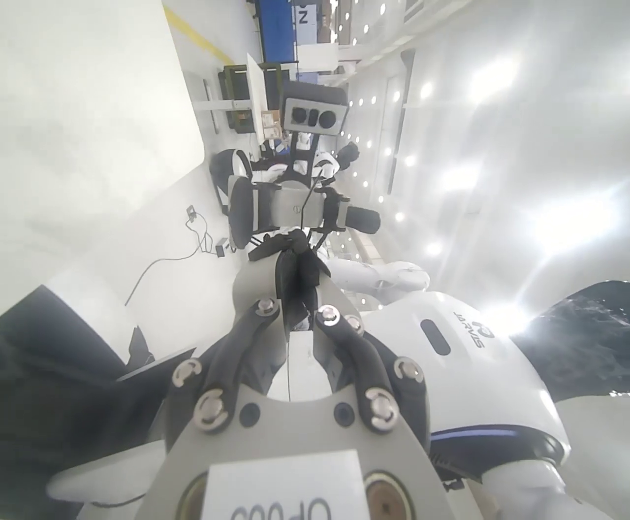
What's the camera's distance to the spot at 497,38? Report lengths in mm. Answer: 4425 mm
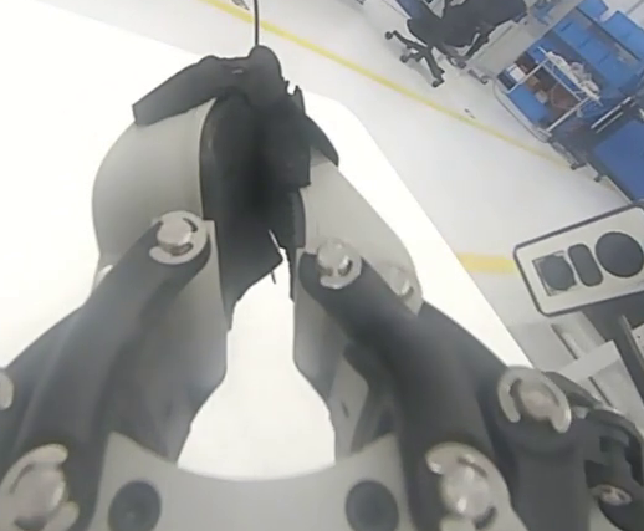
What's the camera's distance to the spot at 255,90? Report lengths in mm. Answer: 127 mm
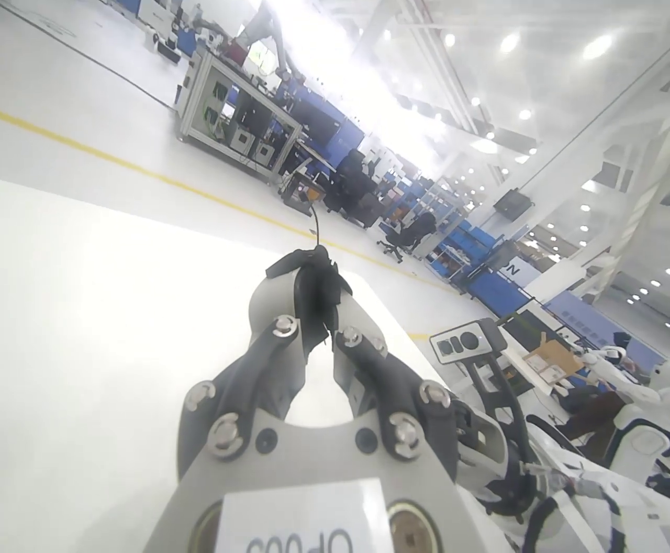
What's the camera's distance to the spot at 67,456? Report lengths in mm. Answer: 194 mm
